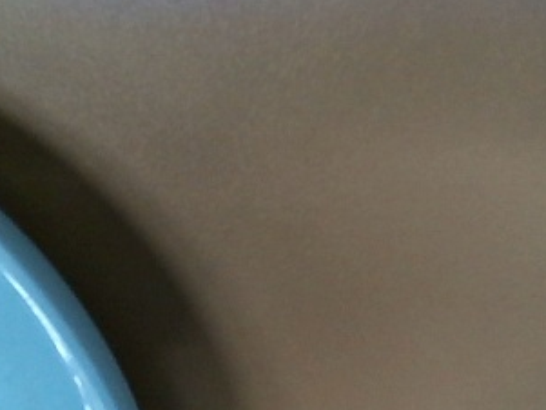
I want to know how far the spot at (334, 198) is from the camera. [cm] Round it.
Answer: Approx. 12cm
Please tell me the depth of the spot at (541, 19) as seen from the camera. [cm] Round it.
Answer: Approx. 11cm
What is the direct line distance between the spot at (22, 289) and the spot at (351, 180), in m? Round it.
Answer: Approx. 0.06m
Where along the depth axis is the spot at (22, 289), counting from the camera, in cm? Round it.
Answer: Approx. 13cm
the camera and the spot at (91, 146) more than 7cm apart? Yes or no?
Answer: Yes
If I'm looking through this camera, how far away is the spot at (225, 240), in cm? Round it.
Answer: Approx. 13cm
